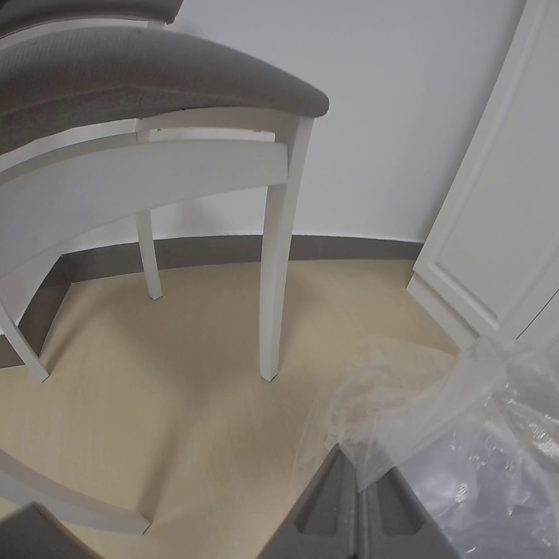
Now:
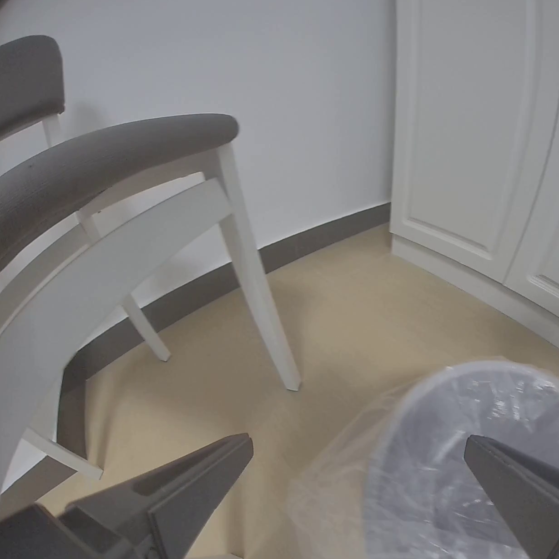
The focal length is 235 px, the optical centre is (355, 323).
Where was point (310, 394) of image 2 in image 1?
[280, 390]
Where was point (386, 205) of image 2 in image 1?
[418, 244]
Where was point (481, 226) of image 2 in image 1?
[500, 295]
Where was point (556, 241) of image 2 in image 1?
out of view
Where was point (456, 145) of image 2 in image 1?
[506, 213]
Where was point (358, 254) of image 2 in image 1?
[375, 277]
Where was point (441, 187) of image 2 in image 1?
[477, 246]
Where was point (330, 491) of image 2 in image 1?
[263, 492]
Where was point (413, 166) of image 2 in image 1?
[458, 217]
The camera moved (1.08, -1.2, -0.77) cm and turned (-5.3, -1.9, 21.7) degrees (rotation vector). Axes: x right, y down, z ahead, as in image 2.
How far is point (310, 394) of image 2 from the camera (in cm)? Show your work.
Match in image 1: (280, 390)
Lens distortion: small
With the camera's turn undone = (280, 390) rotated by (5.3, 1.9, -21.7) degrees = (315, 388)
Disparity in y = 388 - 394 = -6 px, too small to triangulate
Estimated depth: about 44.6 cm
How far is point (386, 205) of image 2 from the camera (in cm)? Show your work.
Match in image 1: (418, 244)
Lens distortion: too large to triangulate
Estimated depth: about 95.8 cm
